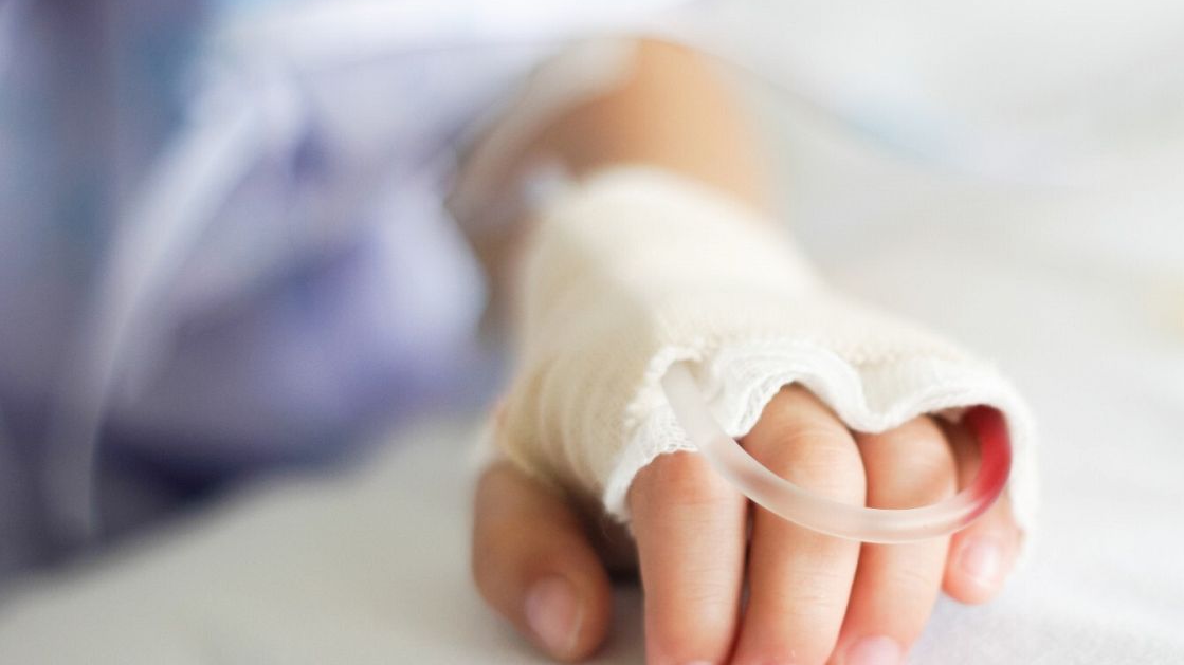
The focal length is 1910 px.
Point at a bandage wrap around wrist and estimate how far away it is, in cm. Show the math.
Pixel: (713, 315)
Edges: (521, 311), (1018, 396)
Apparent span = √((1018 − 521)² + (396 − 311)²) = 504 px
Real span ≈ 7.0 cm
Depth = focal length × real span / apparent span = 1910 × 7.0 / 504 = 26.5 cm
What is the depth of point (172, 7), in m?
0.379
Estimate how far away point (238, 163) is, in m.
0.374
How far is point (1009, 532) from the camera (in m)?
0.256
